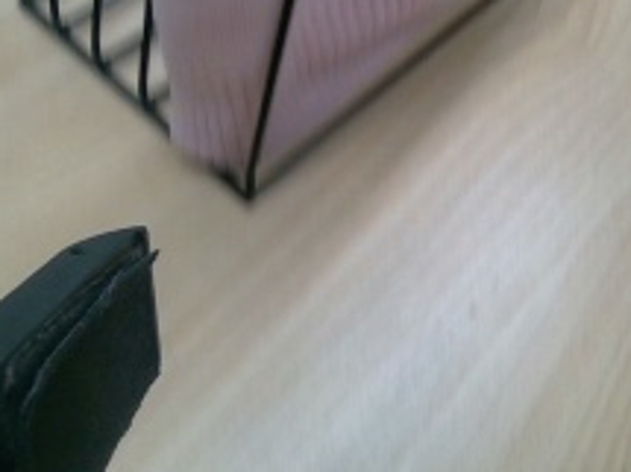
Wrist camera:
Prompt: What margin of depth does the surface at x=292, y=233 have over the surface at x=394, y=423 in cm?
Response: 3.5

Prompt: Which is closer to the camera if you compare the surface at x=80, y=323 and the surface at x=42, y=13?
Response: surface at x=80, y=323

Prompt: Along the viewing direction, how far away is the surface at x=333, y=63 in cm?
Response: 22.4

Prompt: At what distance from the camera does the surface at x=353, y=347 appear in cm?
Response: 19.5

